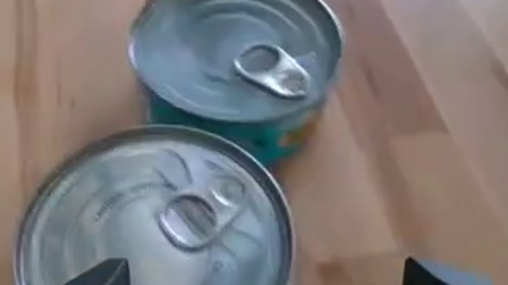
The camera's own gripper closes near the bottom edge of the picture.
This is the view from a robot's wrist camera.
Relative to the end effector, the silver-topped tin at (x=163, y=200) falls on the left.
Projected onto the approach axis, the distance from the fingertips to the blue-sided tin at (x=235, y=49) comes to 113 millimetres.
The TCP must translate sideways to align with the blue-sided tin at (x=235, y=49), by 7 millimetres to the left.
In the camera picture, the jaws need to travel toward the blue-sided tin at (x=235, y=49) by going up.
The axial distance from the jaws to the silver-topped tin at (x=163, y=200) is 54 millimetres.
